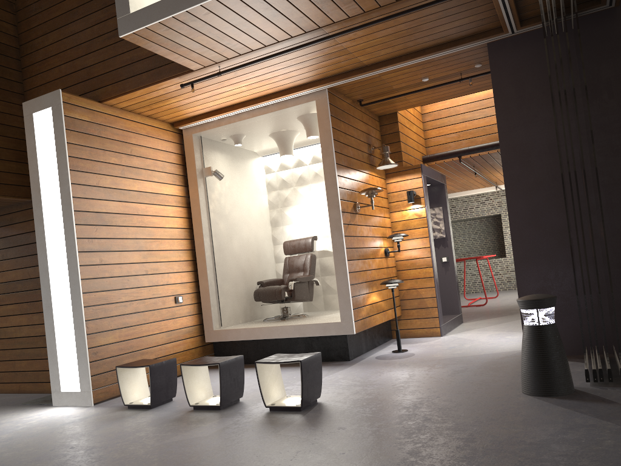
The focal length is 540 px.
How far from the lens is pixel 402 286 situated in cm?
733

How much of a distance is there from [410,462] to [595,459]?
2.86 feet

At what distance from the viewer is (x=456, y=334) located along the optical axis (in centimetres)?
721

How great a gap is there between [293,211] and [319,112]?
2294 mm

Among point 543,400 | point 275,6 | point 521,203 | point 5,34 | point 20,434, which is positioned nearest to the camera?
point 543,400

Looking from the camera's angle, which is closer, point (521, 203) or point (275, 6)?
point (275, 6)

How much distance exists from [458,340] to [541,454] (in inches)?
159

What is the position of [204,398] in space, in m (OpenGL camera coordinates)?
(-0.92, -1.21, -4.69)

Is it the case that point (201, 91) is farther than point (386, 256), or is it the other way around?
point (386, 256)

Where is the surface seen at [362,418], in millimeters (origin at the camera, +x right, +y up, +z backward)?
(355, -1088, -3676)

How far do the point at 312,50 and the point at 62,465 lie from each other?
3.91 metres

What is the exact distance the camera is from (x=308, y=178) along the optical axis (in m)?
7.87

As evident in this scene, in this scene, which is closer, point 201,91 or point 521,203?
point 521,203

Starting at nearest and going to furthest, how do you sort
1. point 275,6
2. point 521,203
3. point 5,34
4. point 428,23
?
point 275,6
point 428,23
point 521,203
point 5,34

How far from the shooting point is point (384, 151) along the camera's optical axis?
680cm

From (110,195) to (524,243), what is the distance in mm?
4217

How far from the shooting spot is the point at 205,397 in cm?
470

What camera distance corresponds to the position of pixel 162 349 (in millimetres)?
6060

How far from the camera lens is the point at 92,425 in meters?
4.39

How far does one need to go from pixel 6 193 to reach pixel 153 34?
9.26ft

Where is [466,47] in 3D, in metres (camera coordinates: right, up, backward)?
(1.48, 2.02, -5.11)

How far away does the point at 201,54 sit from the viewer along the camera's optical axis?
475 centimetres

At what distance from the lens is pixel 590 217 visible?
3.84 meters
